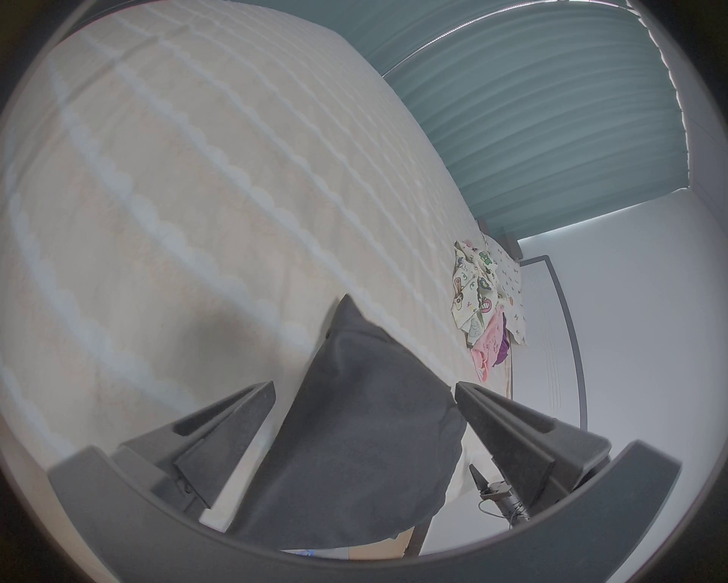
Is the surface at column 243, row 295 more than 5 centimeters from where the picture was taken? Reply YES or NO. YES
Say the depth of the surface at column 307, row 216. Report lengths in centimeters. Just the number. 18.0
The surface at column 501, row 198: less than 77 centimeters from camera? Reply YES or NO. NO
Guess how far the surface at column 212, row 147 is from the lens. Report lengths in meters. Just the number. 0.116
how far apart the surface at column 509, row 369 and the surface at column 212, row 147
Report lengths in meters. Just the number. 1.421
